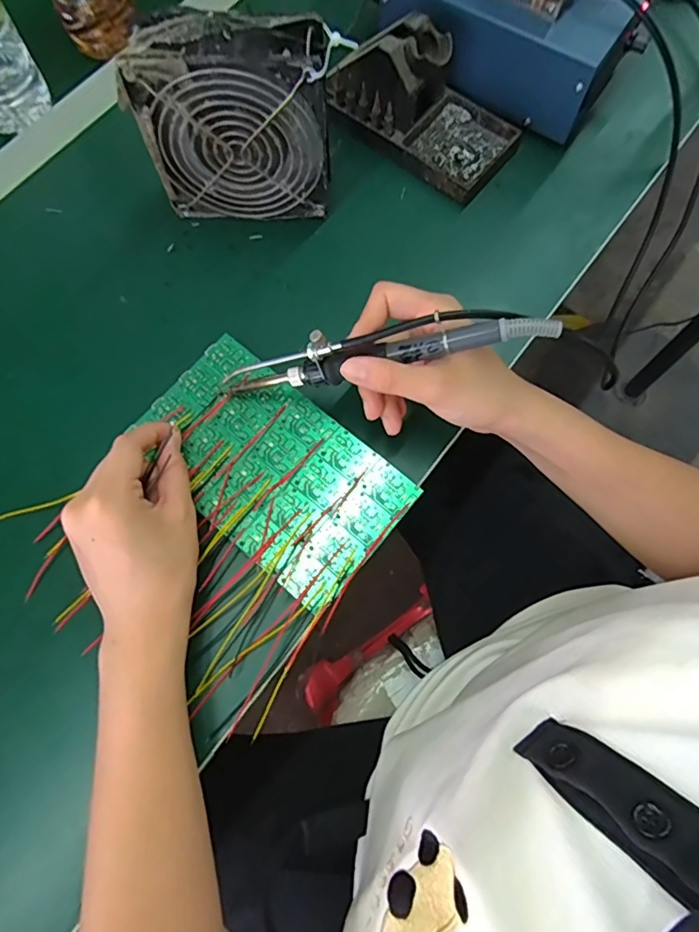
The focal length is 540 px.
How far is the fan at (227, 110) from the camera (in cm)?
36.6
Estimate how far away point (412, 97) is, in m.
0.37
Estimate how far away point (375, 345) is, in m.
0.30
